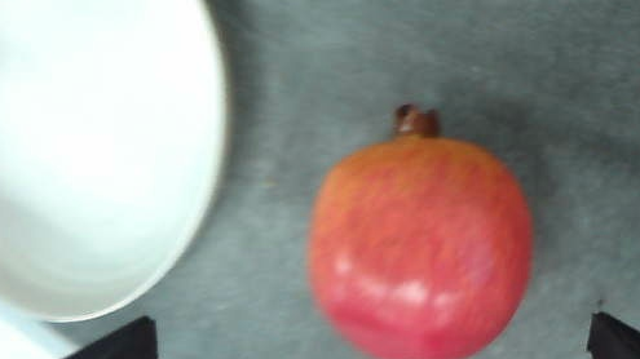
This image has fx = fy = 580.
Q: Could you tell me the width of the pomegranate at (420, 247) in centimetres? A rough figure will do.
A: 7cm
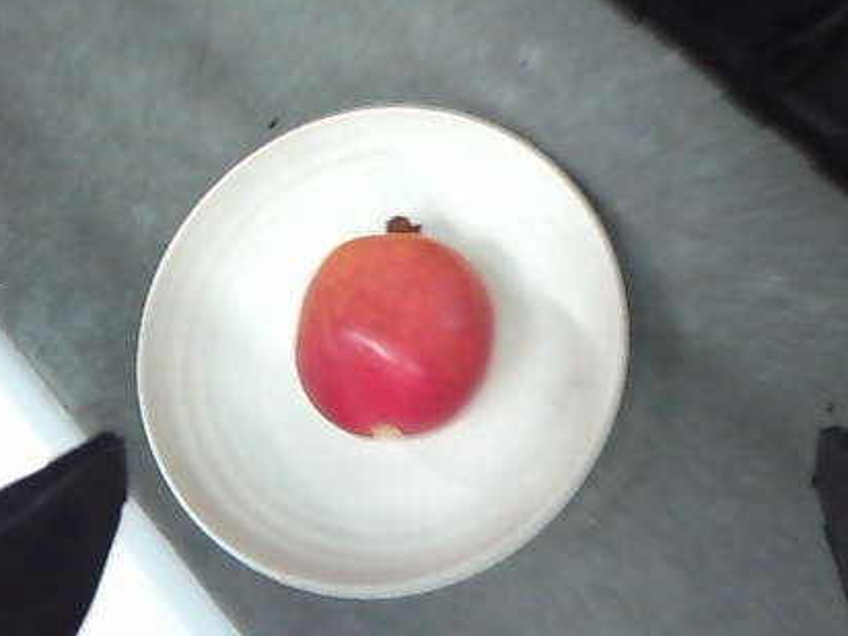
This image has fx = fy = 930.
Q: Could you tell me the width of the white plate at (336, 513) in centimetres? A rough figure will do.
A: 20cm
